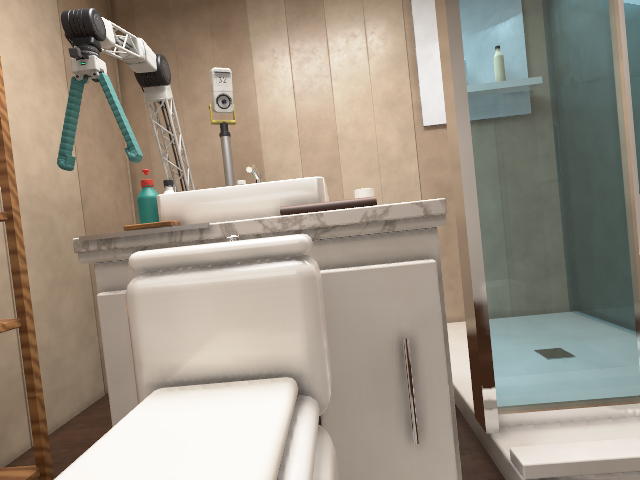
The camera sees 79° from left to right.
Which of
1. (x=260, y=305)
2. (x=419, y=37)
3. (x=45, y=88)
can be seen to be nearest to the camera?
(x=260, y=305)

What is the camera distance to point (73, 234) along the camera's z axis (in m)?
1.964

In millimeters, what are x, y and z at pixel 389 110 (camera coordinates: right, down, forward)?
(447, -833, 2479)

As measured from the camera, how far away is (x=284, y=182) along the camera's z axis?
1055 millimetres

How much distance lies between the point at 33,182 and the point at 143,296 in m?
1.484

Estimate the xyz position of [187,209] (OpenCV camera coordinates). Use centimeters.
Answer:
(-36.8, -8.5, 107.0)

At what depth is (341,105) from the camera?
2493 millimetres

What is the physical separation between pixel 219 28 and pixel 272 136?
2.572 ft

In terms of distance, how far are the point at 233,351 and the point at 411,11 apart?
8.310 ft

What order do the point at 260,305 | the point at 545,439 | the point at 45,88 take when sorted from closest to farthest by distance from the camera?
the point at 260,305, the point at 545,439, the point at 45,88

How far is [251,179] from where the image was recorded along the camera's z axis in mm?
2537

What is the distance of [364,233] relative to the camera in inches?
38.69

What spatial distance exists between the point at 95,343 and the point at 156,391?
1689 millimetres

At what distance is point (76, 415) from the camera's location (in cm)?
185.2

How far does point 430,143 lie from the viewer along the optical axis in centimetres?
247.4

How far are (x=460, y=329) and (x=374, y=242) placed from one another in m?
1.545

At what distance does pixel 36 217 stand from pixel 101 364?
0.851m

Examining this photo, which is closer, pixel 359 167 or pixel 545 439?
pixel 545 439

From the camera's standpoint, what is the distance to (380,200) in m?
2.500

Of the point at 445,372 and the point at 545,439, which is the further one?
the point at 545,439

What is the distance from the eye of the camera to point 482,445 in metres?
1.271

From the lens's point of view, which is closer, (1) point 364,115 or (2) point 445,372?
(2) point 445,372

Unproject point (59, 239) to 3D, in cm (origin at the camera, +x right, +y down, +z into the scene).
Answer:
(-125.9, -0.2, 186.2)
